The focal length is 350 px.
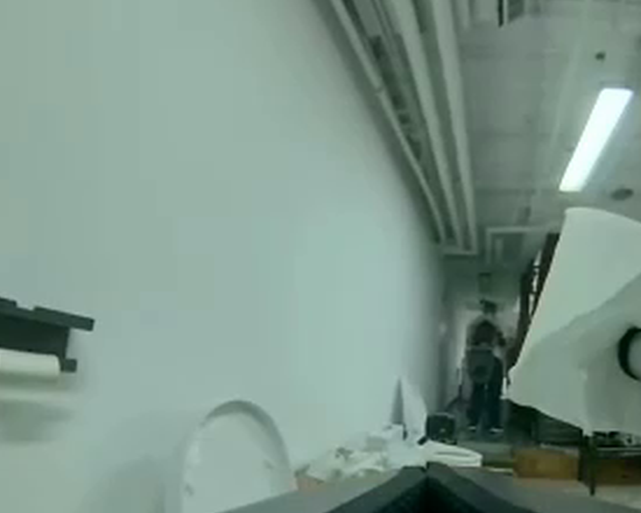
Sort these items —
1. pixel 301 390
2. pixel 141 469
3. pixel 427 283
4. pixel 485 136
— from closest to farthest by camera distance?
1. pixel 141 469
2. pixel 301 390
3. pixel 485 136
4. pixel 427 283

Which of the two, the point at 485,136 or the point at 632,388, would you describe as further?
the point at 485,136

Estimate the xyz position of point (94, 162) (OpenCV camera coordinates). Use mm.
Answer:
(-438, -183, 651)

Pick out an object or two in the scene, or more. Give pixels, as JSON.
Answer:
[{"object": "holder", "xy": [31, 325]}]

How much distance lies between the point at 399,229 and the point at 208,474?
2.194 m

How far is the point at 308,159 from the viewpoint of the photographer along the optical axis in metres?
1.432

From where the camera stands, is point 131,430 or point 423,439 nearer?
point 131,430

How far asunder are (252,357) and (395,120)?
1722 mm

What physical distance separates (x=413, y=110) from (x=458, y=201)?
1272 mm

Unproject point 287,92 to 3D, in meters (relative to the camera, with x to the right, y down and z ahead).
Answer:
(-0.135, -0.606, 1.282)

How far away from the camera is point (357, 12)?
5.253 feet

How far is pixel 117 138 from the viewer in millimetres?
694

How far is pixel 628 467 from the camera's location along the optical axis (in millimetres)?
2105

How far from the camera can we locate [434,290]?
383.8cm

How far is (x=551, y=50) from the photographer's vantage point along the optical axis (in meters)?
1.760

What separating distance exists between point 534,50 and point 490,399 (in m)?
4.081

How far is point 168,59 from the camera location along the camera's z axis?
0.796 metres

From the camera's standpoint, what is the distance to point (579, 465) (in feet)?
7.935
